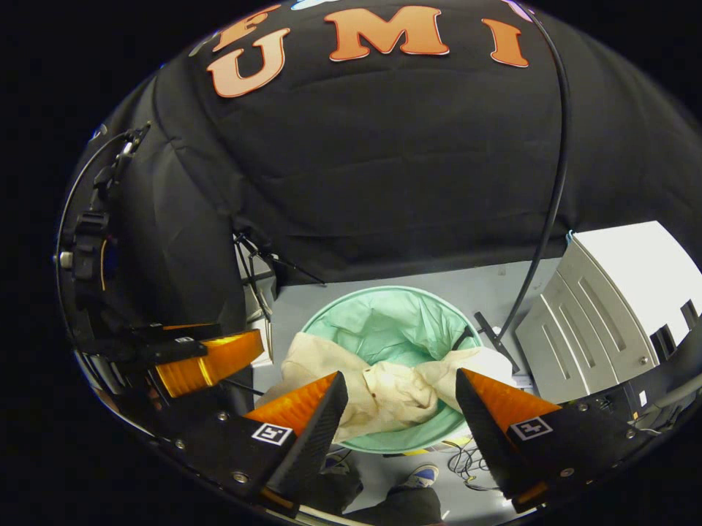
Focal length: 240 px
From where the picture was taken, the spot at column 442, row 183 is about 82cm away.
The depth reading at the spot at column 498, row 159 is 70cm.
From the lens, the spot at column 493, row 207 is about 87cm away.
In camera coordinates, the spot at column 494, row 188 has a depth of 80cm.
